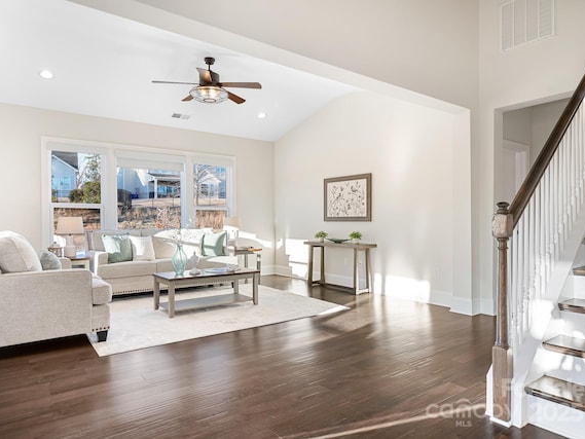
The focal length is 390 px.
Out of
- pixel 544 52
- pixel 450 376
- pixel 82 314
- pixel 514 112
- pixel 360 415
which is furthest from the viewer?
pixel 514 112

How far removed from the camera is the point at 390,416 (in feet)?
7.36

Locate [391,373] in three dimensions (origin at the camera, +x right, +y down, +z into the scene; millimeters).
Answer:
(720, 1128, 2878)

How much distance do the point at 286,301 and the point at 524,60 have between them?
4035mm

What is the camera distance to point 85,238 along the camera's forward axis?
601 cm

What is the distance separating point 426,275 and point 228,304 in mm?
2738

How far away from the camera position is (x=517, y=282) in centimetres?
234

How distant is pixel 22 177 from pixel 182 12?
4.34 metres

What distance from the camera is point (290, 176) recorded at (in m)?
7.80

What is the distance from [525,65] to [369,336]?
3.45 meters

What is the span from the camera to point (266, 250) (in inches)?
315

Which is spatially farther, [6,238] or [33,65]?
[33,65]

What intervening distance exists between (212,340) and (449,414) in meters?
2.14

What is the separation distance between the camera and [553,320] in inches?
96.6

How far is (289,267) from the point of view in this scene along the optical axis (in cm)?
770

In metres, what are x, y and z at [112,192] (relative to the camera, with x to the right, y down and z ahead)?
(-2.94, -0.44, 6.25)

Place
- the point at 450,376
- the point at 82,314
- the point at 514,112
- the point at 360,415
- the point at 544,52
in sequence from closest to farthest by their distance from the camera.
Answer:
the point at 360,415 → the point at 450,376 → the point at 82,314 → the point at 544,52 → the point at 514,112

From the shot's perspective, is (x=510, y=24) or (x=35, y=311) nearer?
(x=35, y=311)

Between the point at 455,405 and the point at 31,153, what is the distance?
19.9 ft

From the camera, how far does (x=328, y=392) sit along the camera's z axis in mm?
2557

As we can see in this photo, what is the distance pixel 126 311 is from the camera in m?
4.68

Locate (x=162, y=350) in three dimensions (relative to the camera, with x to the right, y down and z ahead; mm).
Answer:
(-1130, 1137, 3354)

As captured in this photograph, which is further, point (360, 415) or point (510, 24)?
point (510, 24)
